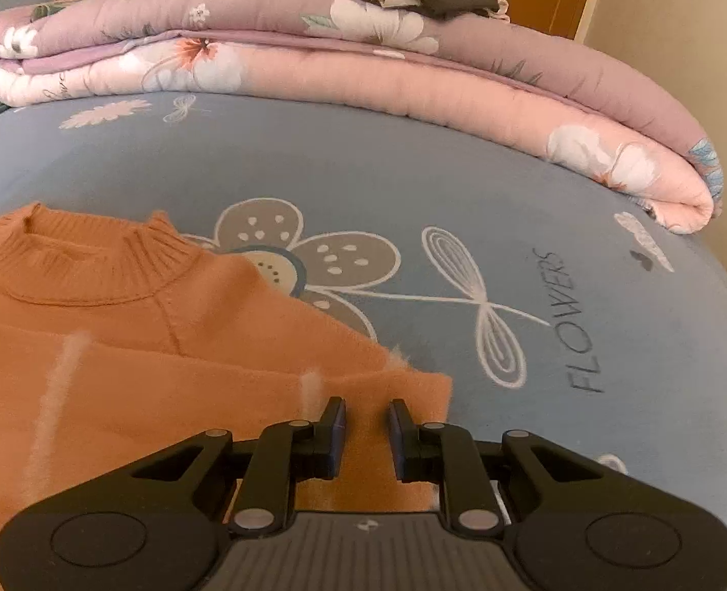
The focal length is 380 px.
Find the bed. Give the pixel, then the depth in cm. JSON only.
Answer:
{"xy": [482, 185], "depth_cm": 37.1}

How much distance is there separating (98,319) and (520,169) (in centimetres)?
46.9

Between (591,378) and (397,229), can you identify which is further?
(397,229)

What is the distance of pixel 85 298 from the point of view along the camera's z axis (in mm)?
173

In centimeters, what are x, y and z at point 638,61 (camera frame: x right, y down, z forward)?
(133.0, -118.9, 122.6)

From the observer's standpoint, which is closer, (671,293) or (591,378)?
(591,378)

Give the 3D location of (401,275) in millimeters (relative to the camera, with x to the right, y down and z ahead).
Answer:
(24, -13, 241)

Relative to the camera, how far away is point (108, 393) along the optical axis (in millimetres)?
127

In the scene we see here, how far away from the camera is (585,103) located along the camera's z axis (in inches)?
17.72

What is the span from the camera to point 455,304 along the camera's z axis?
228 mm

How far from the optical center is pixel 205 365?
0.500 feet

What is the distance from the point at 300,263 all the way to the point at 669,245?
0.516 meters

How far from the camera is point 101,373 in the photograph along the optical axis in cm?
13.2

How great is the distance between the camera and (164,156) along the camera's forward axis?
1.061 feet

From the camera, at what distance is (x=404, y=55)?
0.449 meters

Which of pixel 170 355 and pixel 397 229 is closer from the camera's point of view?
pixel 170 355

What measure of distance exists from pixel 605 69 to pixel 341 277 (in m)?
0.538

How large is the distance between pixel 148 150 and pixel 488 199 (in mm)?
351
